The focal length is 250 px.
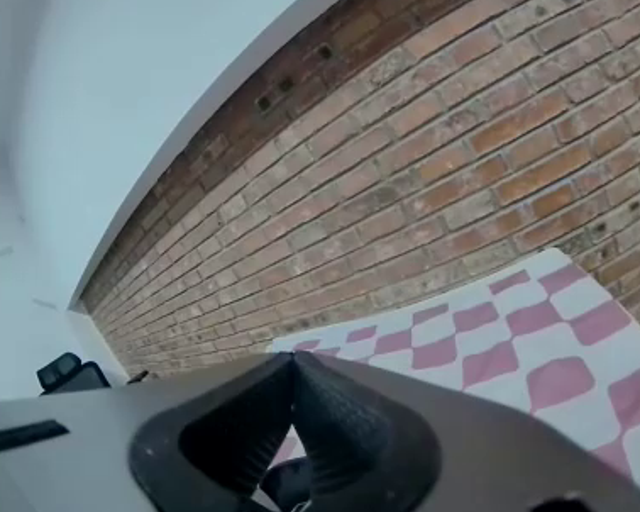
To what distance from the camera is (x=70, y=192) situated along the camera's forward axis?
0.855 metres

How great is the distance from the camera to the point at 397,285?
62.7 cm

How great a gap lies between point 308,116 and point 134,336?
5.376 ft

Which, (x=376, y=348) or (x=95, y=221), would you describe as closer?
(x=376, y=348)

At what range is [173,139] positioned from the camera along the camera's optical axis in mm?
563

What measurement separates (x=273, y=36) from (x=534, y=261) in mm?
709

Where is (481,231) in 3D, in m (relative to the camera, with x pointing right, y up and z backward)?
(0.352, 0.047, -0.510)

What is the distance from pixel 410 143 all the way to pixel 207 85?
45.7cm

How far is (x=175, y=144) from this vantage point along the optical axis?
593 mm

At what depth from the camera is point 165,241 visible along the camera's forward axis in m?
0.893

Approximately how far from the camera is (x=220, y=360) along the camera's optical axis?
3.419 feet

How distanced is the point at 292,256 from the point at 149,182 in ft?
1.713

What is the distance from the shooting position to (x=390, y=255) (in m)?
0.603

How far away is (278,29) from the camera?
1.274 feet

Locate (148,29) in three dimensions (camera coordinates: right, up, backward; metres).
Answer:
(-0.448, 0.588, -0.436)

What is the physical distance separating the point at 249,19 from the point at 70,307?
236.8 cm

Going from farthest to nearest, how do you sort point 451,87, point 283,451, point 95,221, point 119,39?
point 95,221 → point 119,39 → point 451,87 → point 283,451

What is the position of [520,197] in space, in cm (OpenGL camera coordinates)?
(42.0, 11.2, -45.5)

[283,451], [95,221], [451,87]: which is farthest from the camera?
[95,221]

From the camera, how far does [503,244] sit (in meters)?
0.502

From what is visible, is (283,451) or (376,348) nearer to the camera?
(283,451)

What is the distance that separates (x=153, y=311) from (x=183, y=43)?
1169 millimetres

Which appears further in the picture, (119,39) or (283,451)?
(119,39)
